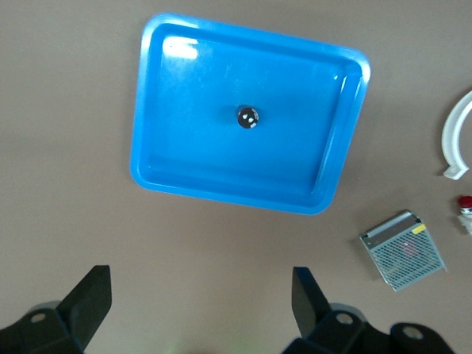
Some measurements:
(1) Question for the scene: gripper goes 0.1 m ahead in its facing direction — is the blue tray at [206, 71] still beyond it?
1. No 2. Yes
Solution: 2.
